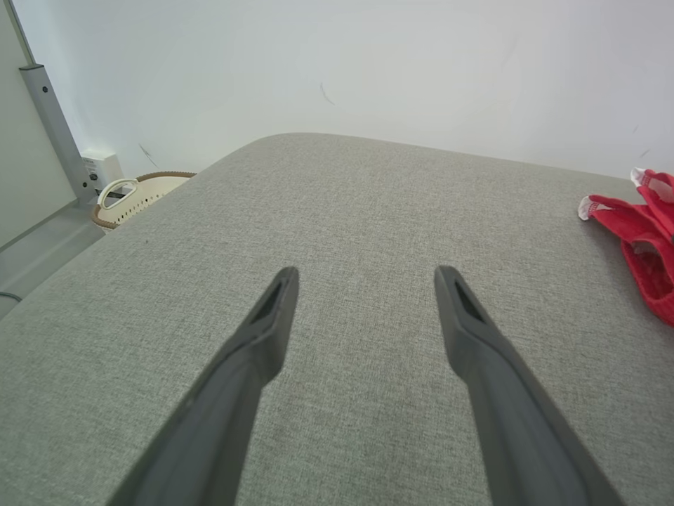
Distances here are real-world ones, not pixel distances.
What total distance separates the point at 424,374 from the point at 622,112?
1.862ft

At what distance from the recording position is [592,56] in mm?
453

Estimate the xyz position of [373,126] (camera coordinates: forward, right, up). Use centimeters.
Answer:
(60.3, 6.3, 22.5)

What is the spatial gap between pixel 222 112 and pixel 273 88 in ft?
0.400

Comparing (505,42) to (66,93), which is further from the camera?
(66,93)

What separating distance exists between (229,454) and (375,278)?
0.175 m

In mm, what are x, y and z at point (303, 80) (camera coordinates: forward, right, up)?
(593, -59, 302)

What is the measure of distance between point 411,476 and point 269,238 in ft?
0.610

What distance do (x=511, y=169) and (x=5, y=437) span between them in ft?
1.530

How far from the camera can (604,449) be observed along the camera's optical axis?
5.88 inches

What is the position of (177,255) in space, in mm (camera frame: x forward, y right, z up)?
(265, -120, -2)

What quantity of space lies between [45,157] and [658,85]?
3.584 feet

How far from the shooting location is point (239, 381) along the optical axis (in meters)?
0.073

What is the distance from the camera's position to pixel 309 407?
0.175m

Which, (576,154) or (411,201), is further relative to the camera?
(576,154)

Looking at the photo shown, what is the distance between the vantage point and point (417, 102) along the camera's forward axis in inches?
22.01

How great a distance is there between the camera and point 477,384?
7.2cm

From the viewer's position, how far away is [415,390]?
177mm

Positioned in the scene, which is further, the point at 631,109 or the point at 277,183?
the point at 631,109

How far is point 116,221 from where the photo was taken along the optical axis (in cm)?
70.9

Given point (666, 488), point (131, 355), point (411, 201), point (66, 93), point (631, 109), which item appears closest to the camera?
point (666, 488)

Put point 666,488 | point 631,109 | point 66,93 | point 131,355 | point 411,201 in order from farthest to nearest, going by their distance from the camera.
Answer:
point 66,93 > point 631,109 > point 411,201 > point 131,355 > point 666,488

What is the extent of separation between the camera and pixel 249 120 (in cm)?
66.3
